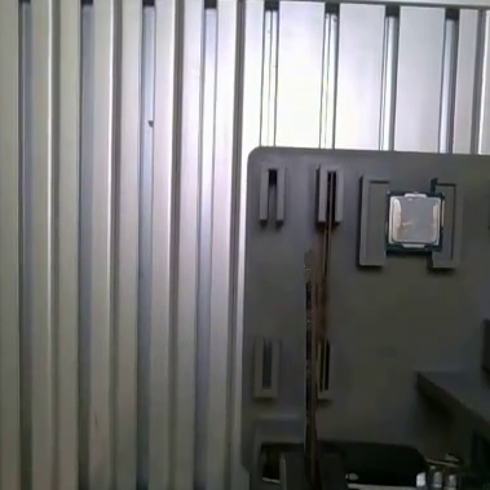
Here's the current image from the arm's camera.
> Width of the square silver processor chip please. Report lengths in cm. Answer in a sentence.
The physical width of the square silver processor chip comes out to 3.4cm.
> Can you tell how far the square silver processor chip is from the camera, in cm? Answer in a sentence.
The camera sees the square silver processor chip at a depth of 31.8cm.
